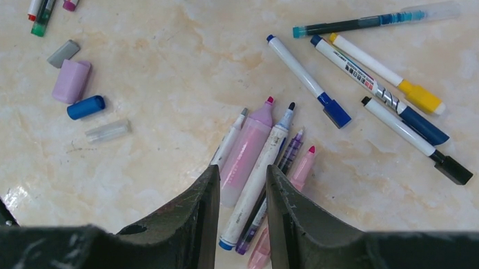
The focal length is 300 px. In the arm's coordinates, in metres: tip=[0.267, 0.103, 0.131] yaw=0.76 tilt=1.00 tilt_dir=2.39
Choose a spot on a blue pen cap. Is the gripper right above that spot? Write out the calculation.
Blue pen cap: at (91, 105)
Spot straight below the gripper: (258, 170)
Offset right in the picture ≈ -0.156 m
Offset up in the picture ≈ 0.060 m
Picture right, in the arm's axes = (cos(yaw), sin(yaw)) = (cos(0.76), sin(0.76)) = (0.725, 0.689)
Picture up, in the arm's axes = (-sin(yaw), cos(yaw)) = (-0.689, 0.725)
Move = offset right · picture right + offset up · picture up = -0.156 · (0.725, 0.689) + 0.060 · (-0.689, 0.725) = (-0.154, -0.064) m
New position = tip + move = (0.267, 0.103) + (-0.154, -0.064) = (0.113, 0.039) m
Length of the move = √((-0.154)² + (-0.064)²) = 0.167 m
Lined up (within 0.02 m)? 0.167 ≥ 0.02, so no
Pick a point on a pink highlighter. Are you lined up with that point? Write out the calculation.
Pink highlighter: at (252, 138)
Spot straight below the gripper: (258, 170)
Offset right in the picture ≈ -0.006 m
Offset up in the picture ≈ 0.027 m
Picture right, in the arm's axes = (cos(yaw), sin(yaw)) = (cos(0.76), sin(0.76)) = (0.725, 0.689)
Picture up, in the arm's axes = (-sin(yaw), cos(yaw)) = (-0.689, 0.725)
Move = offset right · picture right + offset up · picture up = -0.006 · (0.725, 0.689) + 0.027 · (-0.689, 0.725) = (-0.023, 0.015) m
New position = tip + move = (0.267, 0.103) + (-0.023, 0.015) = (0.244, 0.118) m
Length of the move = √((-0.023)² + 0.015²) = 0.027 m
Lined up (within 0.02 m)? 0.027 ≥ 0.02, so no
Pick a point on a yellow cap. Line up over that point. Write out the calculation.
Yellow cap: at (424, 101)
Spot straight below the gripper: (258, 170)
Offset right in the picture ≈ 0.139 m
Offset up in the picture ≈ 0.057 m
Picture right, in the arm's axes = (cos(yaw), sin(yaw)) = (cos(0.76), sin(0.76)) = (0.725, 0.689)
Picture up, in the arm's axes = (-sin(yaw), cos(yaw)) = (-0.689, 0.725)
Move = offset right · picture right + offset up · picture up = 0.139 · (0.725, 0.689) + 0.057 · (-0.689, 0.725) = (0.062, 0.137) m
New position = tip + move = (0.267, 0.103) + (0.062, 0.137) = (0.329, 0.240) m
Length of the move = √(0.062² + 0.137²) = 0.150 m
Lined up already (within 0.02 m)? 0.150 ≥ 0.02, so no
